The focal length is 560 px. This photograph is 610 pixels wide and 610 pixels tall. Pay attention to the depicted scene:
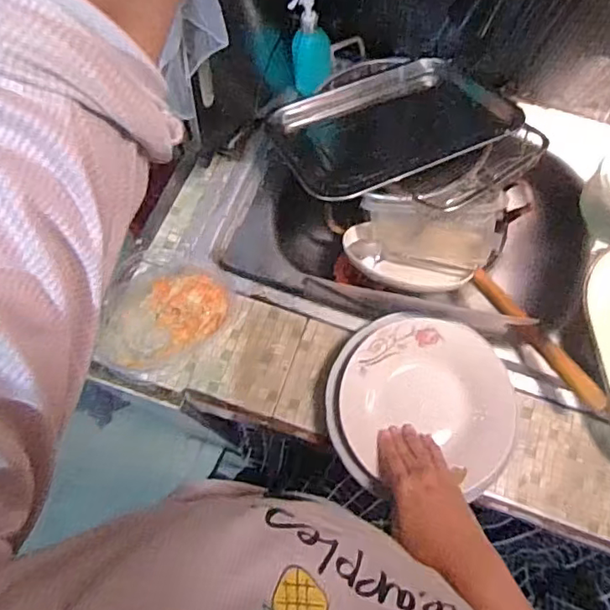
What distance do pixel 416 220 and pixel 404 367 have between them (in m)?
0.235

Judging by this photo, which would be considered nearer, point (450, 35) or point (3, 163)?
point (3, 163)

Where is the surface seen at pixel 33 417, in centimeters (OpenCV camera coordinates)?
(-8.3, 3.3, 17.8)

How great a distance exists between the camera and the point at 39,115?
0.168 metres

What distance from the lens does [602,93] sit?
2.615 feet

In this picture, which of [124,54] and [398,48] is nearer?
[124,54]

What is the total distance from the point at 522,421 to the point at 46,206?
672mm

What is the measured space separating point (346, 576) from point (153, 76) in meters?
0.276

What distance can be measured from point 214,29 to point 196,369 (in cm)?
41.1

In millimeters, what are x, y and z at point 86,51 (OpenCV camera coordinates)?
(-72, -84, 179)

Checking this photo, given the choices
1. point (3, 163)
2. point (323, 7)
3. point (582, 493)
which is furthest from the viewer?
point (323, 7)

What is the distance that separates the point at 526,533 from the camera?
42.94 inches

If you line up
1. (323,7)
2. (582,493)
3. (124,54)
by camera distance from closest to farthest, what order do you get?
(124,54)
(582,493)
(323,7)

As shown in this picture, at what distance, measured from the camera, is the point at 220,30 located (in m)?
0.577

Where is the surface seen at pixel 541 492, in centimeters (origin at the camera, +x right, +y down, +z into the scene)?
(29.1, 22.6, 69.6)

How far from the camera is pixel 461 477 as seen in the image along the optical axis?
62.4cm

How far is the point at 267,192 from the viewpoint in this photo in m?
0.829

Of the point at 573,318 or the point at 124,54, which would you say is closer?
the point at 124,54

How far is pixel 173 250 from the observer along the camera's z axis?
78.3 centimetres

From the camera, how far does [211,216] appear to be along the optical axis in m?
0.805

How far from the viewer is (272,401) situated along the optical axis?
73.2 cm

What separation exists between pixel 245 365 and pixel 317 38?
48.6 centimetres

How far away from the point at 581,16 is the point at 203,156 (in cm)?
55.9
